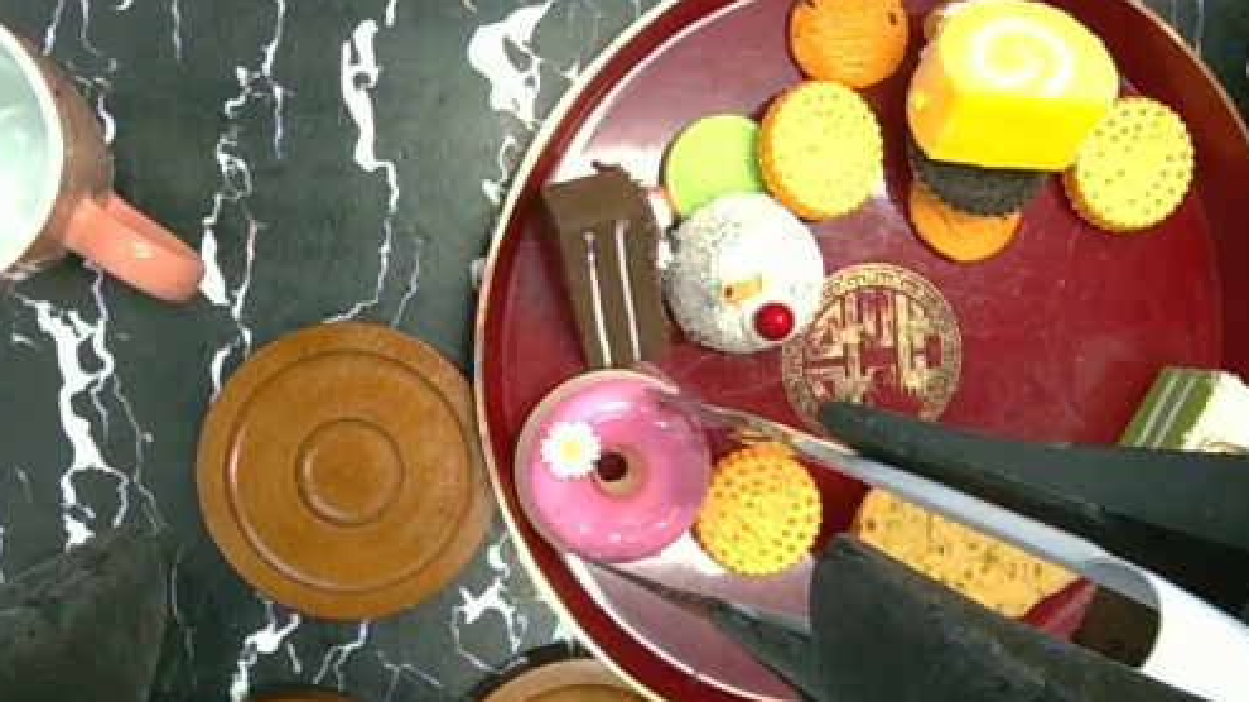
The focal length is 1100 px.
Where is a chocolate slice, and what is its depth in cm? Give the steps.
Position in the image: (596, 210)
Edges: (566, 280), (654, 257)
Size in the image = √((654 − 566)² + (280 − 257)²) = 91 px
Actual size ≈ 3.1 cm
Depth = focal length × actual size / size in the image = 1100 × 3.1 / 91 = 37.5 cm
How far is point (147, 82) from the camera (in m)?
0.385
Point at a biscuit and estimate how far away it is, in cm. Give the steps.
Position in the image: (851, 23)
Edges: (789, 22), (907, 39)
Size in the image = √((907 − 789)² + (39 − 22)²) = 119 px
Actual size ≈ 4.3 cm
Depth = focal length × actual size / size in the image = 1100 × 4.3 / 119 = 39.7 cm
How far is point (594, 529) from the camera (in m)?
0.381
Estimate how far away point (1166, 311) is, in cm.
41.6
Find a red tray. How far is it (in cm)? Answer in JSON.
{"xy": [1096, 306], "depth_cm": 41.5}
